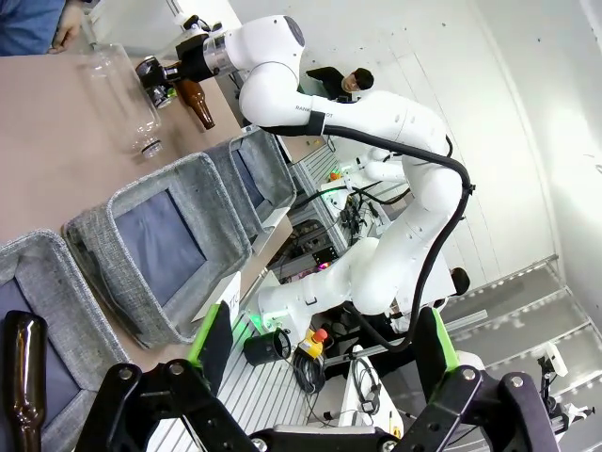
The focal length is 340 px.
Relative to the camera, is the point at (535, 178) nearer than the point at (123, 262)? (Y/N)
Answer: N
Relative to the camera, is the point at (324, 336) nearer than the point at (480, 29)? (Y/N)
Answer: Y
Relative to the camera, is the point at (97, 172) nearer than the point at (574, 313)? (Y/N)
Answer: Y
From where this photo was taken, how far away is the point at (455, 31), in metres?
Answer: 2.61
How far do you reckon the point at (455, 31) is from the point at (123, 262), in metres?
Answer: 3.39
How far apart are the point at (97, 172) and the point at (324, 336) in real space, point to point, in metres?
Answer: 0.84
